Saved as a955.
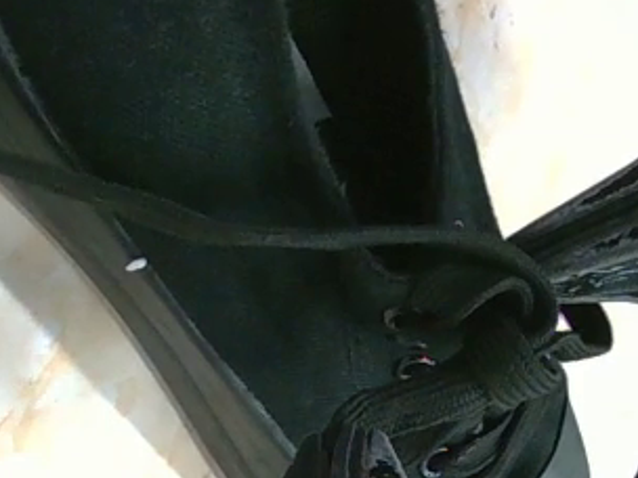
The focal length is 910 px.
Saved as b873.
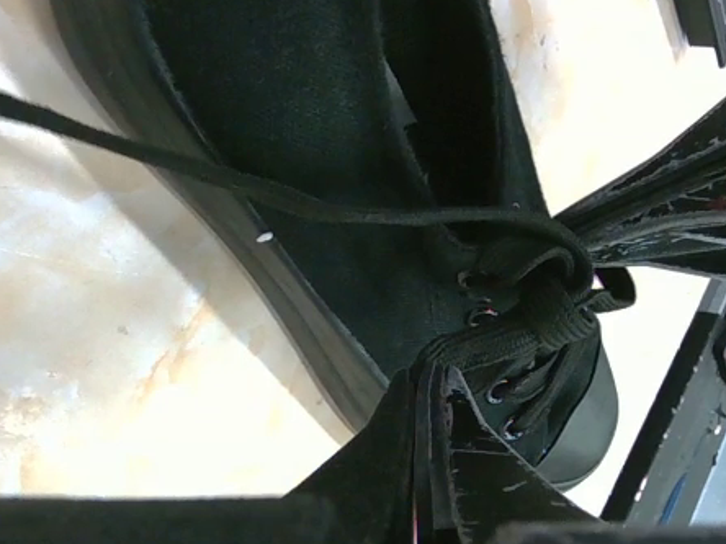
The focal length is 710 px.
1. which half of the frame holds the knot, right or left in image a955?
Right.
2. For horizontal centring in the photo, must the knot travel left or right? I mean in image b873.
Left.
